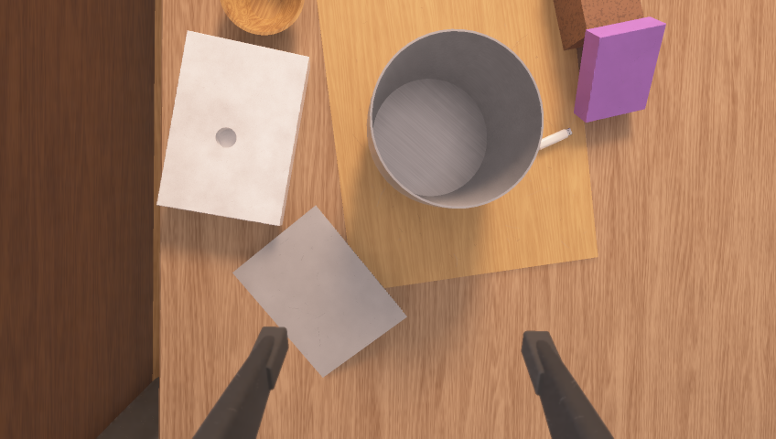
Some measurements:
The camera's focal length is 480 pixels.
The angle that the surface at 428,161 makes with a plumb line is 90 deg.
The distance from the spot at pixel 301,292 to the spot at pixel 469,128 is 26.1 centimeters.
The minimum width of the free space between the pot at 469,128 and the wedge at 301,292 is 7.4 centimeters.
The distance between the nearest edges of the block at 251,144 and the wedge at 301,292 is 0.7 centimeters.
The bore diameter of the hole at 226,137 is 2.1 centimeters.
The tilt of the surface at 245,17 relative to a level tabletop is 50 deg.
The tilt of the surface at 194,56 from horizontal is 0 deg.
